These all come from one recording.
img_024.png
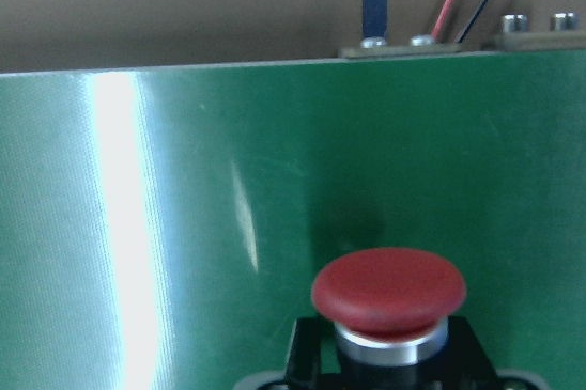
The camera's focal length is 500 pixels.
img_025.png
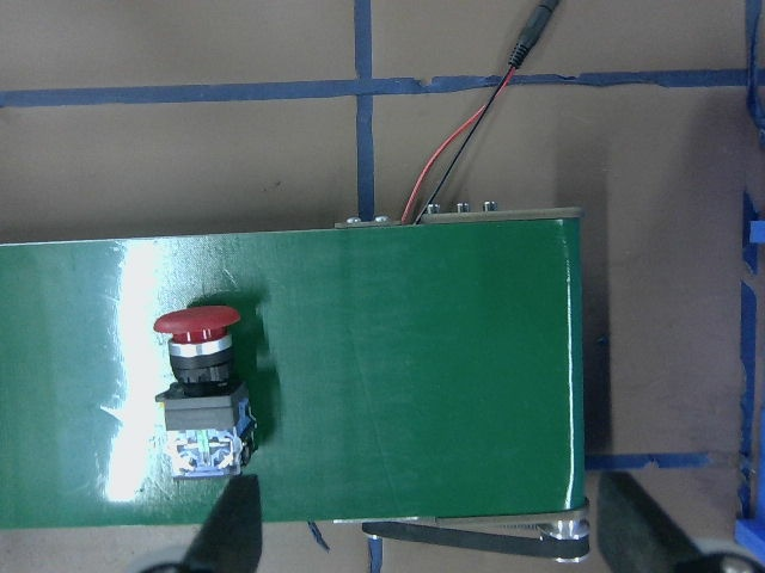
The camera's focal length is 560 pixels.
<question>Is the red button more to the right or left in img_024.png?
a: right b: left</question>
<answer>a</answer>
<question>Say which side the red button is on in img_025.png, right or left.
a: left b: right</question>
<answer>a</answer>
